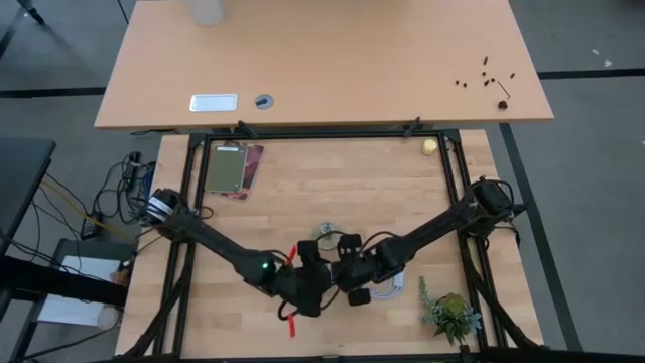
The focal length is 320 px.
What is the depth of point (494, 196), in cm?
67.3
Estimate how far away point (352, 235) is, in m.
0.884
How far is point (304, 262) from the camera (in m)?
0.815
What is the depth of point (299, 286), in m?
0.659
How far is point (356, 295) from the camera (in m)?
0.831
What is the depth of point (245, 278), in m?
0.665
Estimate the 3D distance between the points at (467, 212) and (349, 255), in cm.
34.3
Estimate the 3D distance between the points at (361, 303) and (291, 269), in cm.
21.4
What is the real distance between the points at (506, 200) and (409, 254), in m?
0.230
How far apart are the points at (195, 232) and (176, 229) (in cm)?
3.4
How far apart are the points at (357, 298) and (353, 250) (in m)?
0.124
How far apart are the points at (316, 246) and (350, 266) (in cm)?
11.0
